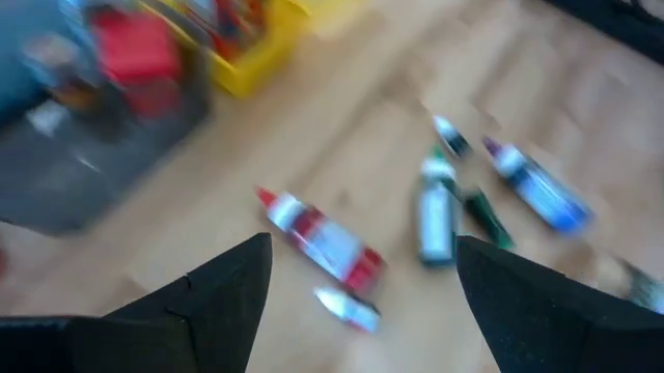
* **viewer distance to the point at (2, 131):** 0.29 meters.
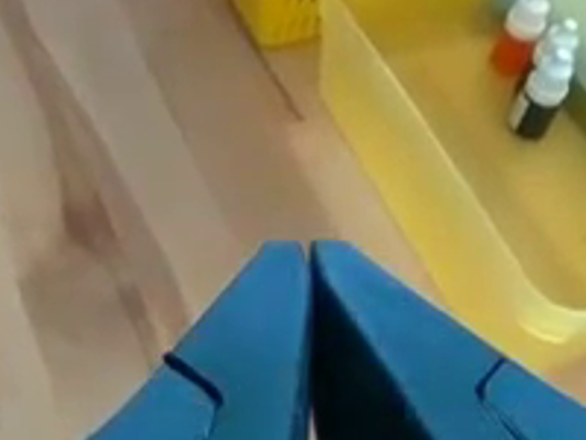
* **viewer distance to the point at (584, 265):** 0.41 meters.
